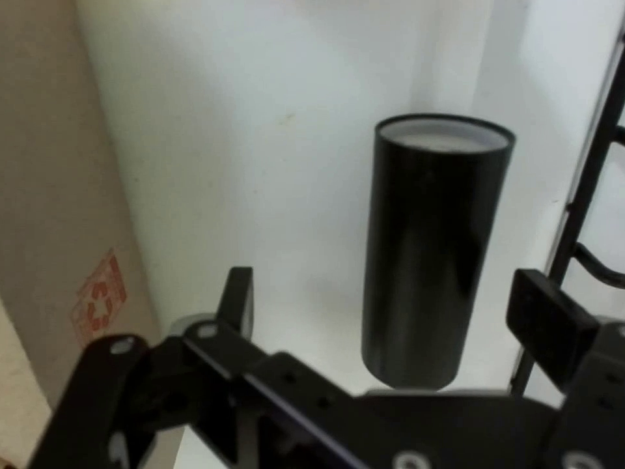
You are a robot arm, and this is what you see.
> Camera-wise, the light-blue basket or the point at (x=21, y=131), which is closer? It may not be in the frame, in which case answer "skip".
skip
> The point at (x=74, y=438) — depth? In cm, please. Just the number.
8.0
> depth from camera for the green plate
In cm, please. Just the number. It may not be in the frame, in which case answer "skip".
skip
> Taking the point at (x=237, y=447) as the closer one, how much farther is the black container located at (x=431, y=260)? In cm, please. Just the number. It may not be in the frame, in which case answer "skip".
5.2
